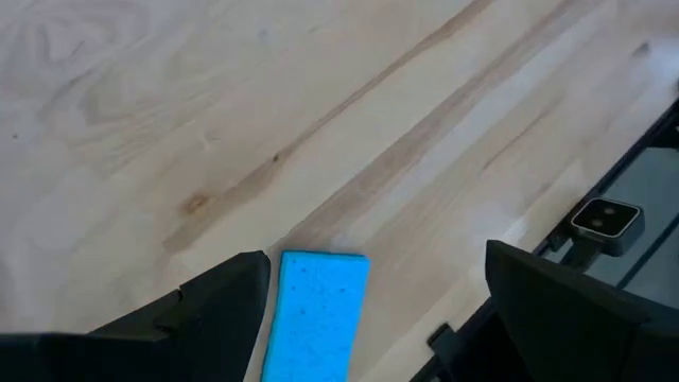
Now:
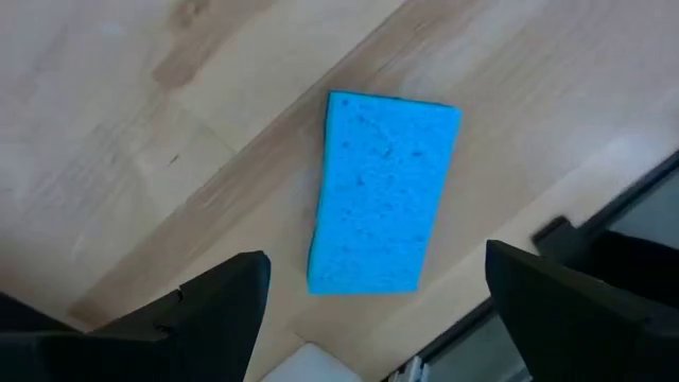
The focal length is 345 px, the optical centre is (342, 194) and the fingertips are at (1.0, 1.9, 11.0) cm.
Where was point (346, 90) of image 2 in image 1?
[294, 249]
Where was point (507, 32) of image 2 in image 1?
[396, 208]
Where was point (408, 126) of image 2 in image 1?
[335, 273]
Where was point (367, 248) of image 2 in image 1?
[307, 359]
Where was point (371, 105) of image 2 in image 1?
[311, 261]
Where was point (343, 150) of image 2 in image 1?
[292, 291]
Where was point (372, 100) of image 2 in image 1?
[311, 257]
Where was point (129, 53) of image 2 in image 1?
[149, 230]
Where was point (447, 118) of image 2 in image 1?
[360, 265]
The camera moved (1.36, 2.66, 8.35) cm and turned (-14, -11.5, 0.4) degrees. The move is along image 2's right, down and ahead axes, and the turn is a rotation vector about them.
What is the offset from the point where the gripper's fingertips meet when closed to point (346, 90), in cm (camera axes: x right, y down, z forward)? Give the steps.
Same point in image 1: (294, 249)
Lens distortion: small
Without the rotation = (294, 249) rotated by (14, 11.5, -0.4) degrees = (364, 164)
Disparity in y = 164 - 90 = 74 px
Pixels from centre = 164 - 194 = -30 px
Depth = (focal length · move down - pixels from centre · move ahead) / disparity = (345 · 2.66 - (-30) · 8.35) / 74 = (917.7 - (-250.5)) / 74 = 1168.2 / 74 = 15.8 cm
Right of the camera = (x - centre x) · depth / focal length = (346 - 342) · 15.8 / 345 = 0.2 cm
Down from the camera = (y - centre y) · depth / focal length = (90 - 194) · 15.8 / 345 = -4.8 cm
Offset = (right, down, depth) - fingertips = (0.2, -4.8, 15.8) - (1.0, 1.9, 11.0) = (-0.8, -6.7, 4.8) cm
If I closed now, would that point be between the fingertips? no
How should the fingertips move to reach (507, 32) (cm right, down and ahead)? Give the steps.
Same point in image 1: (396, 208)
Lens distortion: small
Without the rotation = (396, 208) rotated by (14, 11.5, -0.4) degrees = (472, 120)
Disparity in y = 120 - 32 = 88 px
Pixels from centre = 120 - 194 = -74 px
Depth = (focal length · move down - pixels from centre · move ahead) / disparity = (345 · 2.66 - (-74) · 8.35) / 88 = (917.7 - (-617.9)) / 88 = 1535.6 / 88 = 17.4 cm
Right of the camera ≈ 8.5 cm
Down from the camera ≈ -8.3 cm
Offset = (right, down, depth) - fingertips = (8.5, -8.3, 17.4) - (1.0, 1.9, 11.0) = (7.5, -10.2, 6.4) cm
If I closed now, would that point be between the fingertips? no
